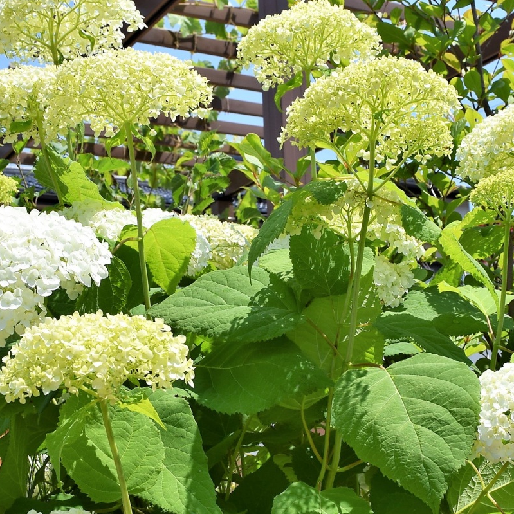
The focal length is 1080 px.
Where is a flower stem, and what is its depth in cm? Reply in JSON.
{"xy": [122, 489], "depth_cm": 91.8}
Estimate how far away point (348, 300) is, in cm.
115.7
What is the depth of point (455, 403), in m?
0.998
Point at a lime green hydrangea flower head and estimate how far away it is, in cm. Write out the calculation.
Pixel: (92, 357)
Endpoints: (4, 364), (186, 347)
Apparent size = √((186 - 4)² + (364 - 347)²) = 183 px
True size ≈ 14.7 cm
Depth = focal length × true size / apparent size = 1080 × 14.7 / 183 = 86.8 cm
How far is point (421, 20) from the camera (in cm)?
198.5
